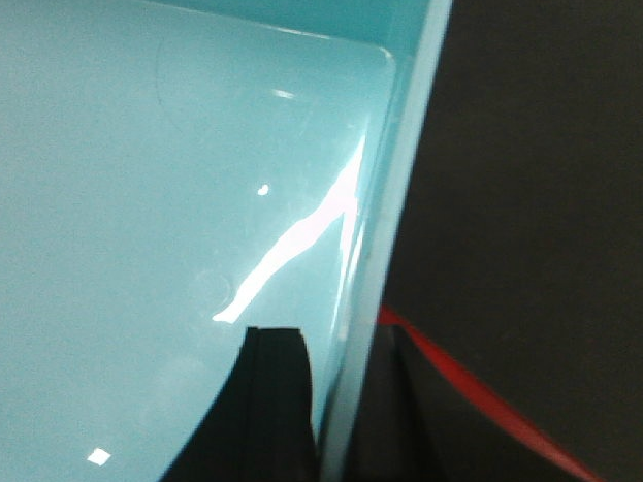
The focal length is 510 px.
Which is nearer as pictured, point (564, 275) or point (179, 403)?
point (179, 403)

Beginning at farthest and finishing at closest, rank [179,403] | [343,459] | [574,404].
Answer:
[574,404]
[179,403]
[343,459]

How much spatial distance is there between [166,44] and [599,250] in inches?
15.74

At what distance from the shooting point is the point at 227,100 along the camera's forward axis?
20.4 centimetres

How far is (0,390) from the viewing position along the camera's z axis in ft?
0.638

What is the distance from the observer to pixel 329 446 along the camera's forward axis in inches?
3.03

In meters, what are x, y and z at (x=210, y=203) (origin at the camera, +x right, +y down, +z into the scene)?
(-0.044, -0.015, 0.199)

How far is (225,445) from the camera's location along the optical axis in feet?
0.239

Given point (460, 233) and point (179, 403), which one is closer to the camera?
point (179, 403)

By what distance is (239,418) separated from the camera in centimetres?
7.9

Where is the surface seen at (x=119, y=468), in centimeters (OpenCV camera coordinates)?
(-7.2, 8.1, 18.6)

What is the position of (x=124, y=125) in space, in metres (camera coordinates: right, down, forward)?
(-0.079, -0.046, 0.204)

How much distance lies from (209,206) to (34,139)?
0.076 metres

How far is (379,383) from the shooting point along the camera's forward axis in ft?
0.302

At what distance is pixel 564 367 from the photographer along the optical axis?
0.413 m

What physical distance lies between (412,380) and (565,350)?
1.237ft

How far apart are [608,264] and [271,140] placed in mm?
366

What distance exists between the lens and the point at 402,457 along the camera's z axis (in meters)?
0.073

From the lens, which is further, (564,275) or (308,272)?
(564,275)

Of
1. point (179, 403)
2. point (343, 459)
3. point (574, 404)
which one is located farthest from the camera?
point (574, 404)

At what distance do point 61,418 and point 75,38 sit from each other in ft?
0.491

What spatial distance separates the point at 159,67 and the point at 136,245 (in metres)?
0.072

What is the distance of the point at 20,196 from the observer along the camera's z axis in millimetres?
202
